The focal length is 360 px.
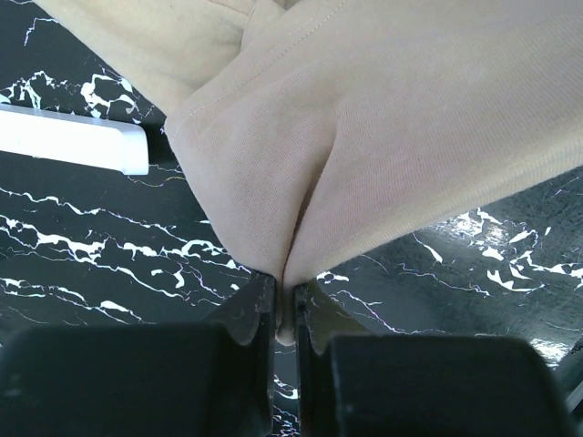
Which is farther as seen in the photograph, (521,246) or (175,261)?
(175,261)

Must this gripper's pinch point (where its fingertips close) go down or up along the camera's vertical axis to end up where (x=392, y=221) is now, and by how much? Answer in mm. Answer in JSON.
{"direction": "up", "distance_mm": 19}

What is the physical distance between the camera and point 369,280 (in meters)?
0.267

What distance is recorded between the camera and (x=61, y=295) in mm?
325

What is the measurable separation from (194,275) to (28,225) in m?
0.150

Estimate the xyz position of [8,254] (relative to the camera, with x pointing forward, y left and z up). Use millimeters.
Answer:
(315, 255, -29)

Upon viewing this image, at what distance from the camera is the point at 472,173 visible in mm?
131

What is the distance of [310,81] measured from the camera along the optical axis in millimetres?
181

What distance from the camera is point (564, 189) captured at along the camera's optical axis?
0.220 m

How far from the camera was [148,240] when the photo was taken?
285 mm

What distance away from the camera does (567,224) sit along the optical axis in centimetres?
22.8

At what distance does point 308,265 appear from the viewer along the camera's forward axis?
0.126 m

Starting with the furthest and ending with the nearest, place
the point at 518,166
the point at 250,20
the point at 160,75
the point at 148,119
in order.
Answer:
the point at 148,119, the point at 160,75, the point at 250,20, the point at 518,166

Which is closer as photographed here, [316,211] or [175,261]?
[316,211]

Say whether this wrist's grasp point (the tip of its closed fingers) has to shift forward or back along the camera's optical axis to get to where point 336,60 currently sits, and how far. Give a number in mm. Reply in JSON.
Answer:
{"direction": "forward", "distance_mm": 30}

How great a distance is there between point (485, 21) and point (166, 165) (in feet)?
0.685

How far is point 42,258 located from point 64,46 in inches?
7.12

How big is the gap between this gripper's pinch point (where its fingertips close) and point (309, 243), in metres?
0.023

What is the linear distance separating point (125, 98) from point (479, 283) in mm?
281

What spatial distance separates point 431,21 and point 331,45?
0.159 ft

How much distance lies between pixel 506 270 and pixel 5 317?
17.75 inches

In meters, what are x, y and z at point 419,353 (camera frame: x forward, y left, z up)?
(0.033, -0.012, -0.012)

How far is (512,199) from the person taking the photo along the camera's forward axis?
0.227 meters

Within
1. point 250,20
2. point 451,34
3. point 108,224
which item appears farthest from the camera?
point 108,224

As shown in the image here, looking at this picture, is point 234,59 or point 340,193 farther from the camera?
point 234,59

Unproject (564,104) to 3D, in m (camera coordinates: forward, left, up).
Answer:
(0.124, -0.096, 0.042)

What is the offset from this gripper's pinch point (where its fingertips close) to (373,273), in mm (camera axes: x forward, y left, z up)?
(115, -62, -19)
